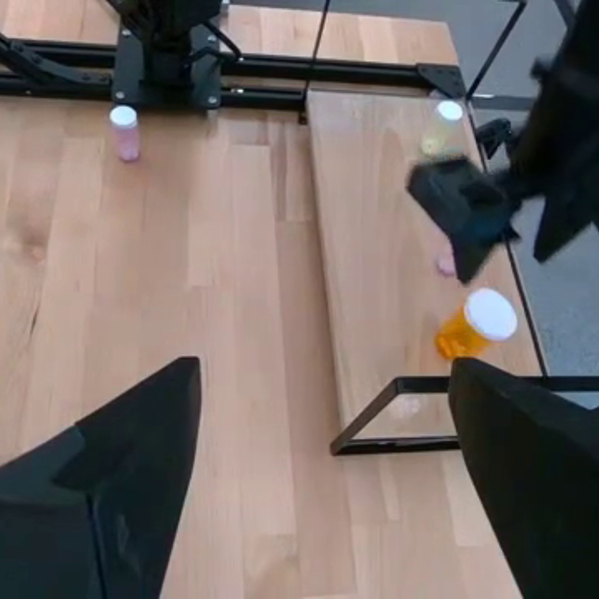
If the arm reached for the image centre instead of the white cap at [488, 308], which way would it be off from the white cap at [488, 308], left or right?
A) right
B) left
B

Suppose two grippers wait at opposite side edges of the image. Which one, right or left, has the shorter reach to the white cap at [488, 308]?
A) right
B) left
A

